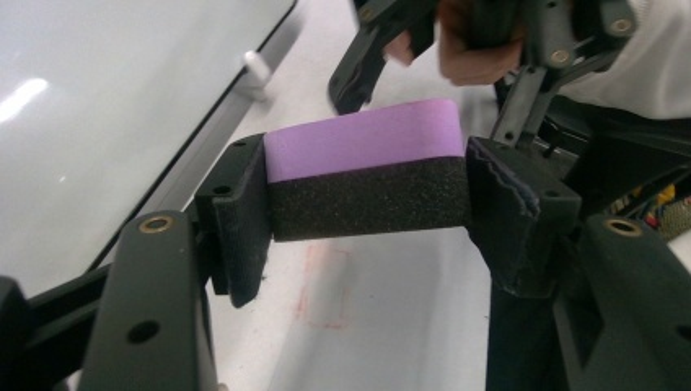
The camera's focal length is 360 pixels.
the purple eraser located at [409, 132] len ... 6 cm
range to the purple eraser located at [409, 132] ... 10 cm
